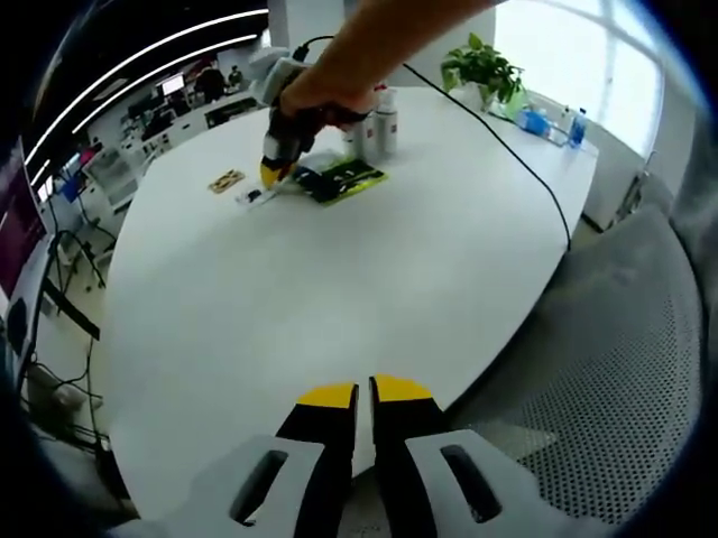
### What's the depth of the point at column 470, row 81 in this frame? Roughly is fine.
~71 cm

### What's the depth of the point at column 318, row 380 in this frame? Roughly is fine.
~16 cm

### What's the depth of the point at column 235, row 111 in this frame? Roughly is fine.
~177 cm

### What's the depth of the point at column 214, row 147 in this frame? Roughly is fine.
~53 cm

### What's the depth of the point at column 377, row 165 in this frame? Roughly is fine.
~36 cm

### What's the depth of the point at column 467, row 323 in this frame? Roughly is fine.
~19 cm

